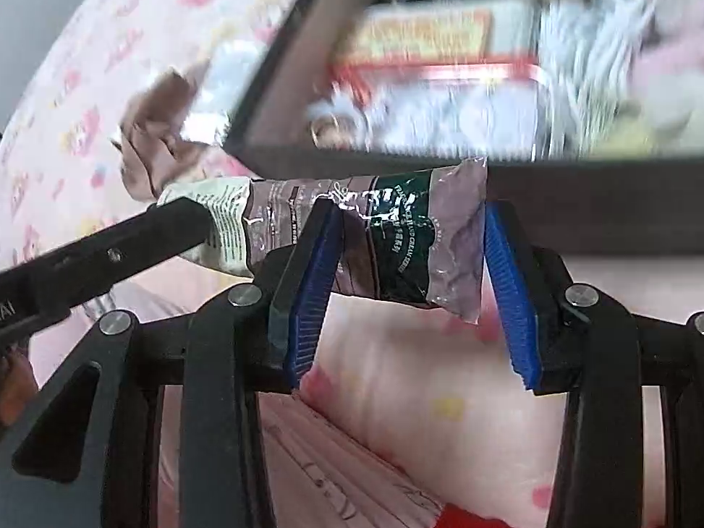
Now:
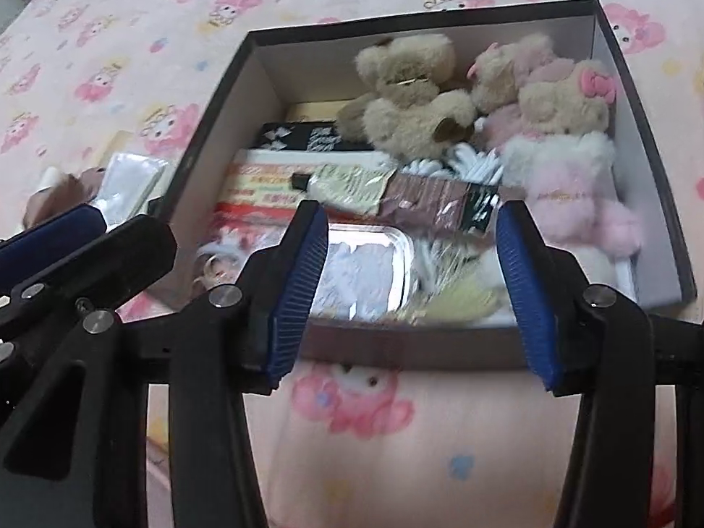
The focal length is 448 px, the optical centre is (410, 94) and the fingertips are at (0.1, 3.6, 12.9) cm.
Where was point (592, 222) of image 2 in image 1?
out of view
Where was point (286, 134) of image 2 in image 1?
out of view
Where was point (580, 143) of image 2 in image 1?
out of view
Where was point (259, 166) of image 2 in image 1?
[377, 23]
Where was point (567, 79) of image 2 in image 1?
out of view
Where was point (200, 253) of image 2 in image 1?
[309, 112]
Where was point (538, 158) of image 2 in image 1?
out of view
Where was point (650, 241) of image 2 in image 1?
out of view
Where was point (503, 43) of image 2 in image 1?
out of view
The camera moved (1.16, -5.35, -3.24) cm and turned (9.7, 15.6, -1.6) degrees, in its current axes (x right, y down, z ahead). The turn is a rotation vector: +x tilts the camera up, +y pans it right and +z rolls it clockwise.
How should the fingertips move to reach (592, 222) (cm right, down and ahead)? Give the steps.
Same point in image 1: out of view, so can't triangulate
Depth ~ 22.1 cm
Right of the camera ~ 9.9 cm
Down from the camera ~ 6.9 cm
From the fingertips = (right, down, depth) - fingertips = (9.9, 6.9, 22.1) - (0.1, 3.6, 12.9) = (9.8, 3.3, 9.2) cm
Would the fingertips close on that exact spot? no
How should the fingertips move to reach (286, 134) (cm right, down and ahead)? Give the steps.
Same point in image 1: out of view, so can't triangulate
Depth ~ 35.9 cm
Right of the camera ~ -10.2 cm
Down from the camera ~ 3.2 cm
From the fingertips = (right, down, depth) - fingertips = (-10.2, 3.2, 35.9) - (0.1, 3.6, 12.9) = (-10.3, -0.4, 23.0) cm
Would the fingertips close on that exact spot? no
